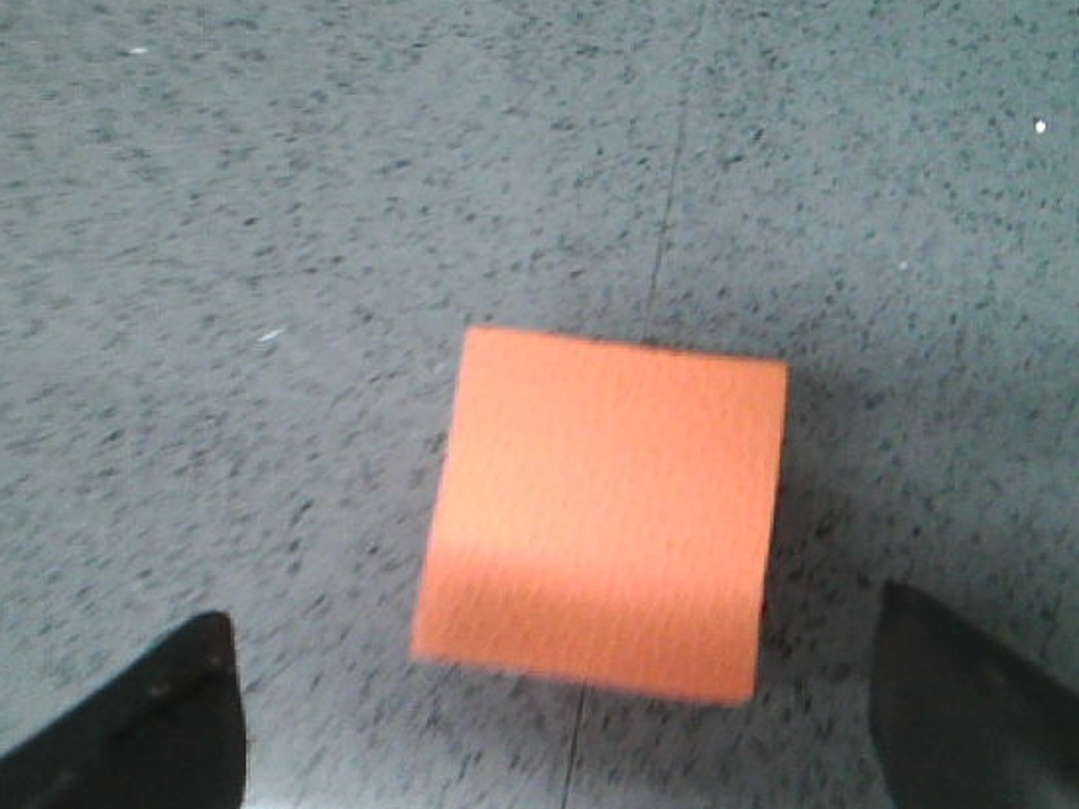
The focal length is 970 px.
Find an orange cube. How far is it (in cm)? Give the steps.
Pixel: (605, 518)
Endpoints: (581, 681), (621, 345)
Span in the image = sqrt((621 - 581)^2 + (681 - 345)^2) = 338 px
Real span ≈ 6.1 cm
Distance from the camera = focal length * real span / span in the image = 970 * 6.1 / 338 = 17.5 cm
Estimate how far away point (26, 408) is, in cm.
24.8
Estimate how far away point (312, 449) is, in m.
0.24
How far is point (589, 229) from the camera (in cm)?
25.2
